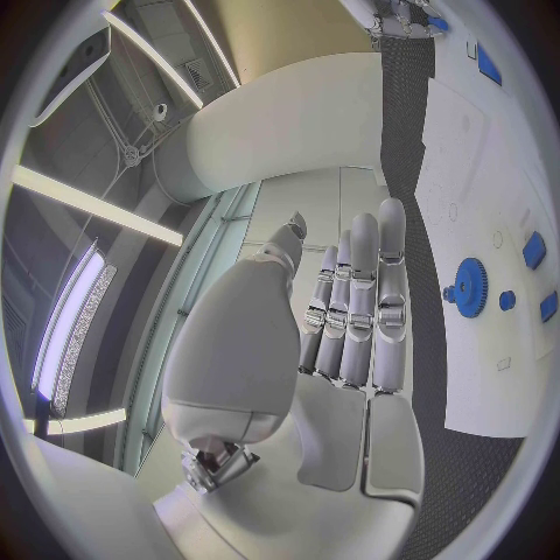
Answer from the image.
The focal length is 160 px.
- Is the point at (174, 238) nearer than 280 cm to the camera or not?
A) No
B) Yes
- B) Yes
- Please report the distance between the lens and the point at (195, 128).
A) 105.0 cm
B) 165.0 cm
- A) 105.0 cm
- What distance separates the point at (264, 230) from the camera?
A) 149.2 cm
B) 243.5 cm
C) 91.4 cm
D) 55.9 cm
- A) 149.2 cm
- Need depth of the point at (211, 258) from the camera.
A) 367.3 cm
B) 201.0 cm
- B) 201.0 cm
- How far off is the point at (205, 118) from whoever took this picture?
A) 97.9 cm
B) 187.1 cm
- A) 97.9 cm
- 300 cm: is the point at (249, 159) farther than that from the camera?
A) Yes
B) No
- B) No
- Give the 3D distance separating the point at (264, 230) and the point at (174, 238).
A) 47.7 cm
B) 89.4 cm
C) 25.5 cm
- B) 89.4 cm
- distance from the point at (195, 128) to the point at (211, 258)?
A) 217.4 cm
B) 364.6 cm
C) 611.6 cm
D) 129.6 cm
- D) 129.6 cm
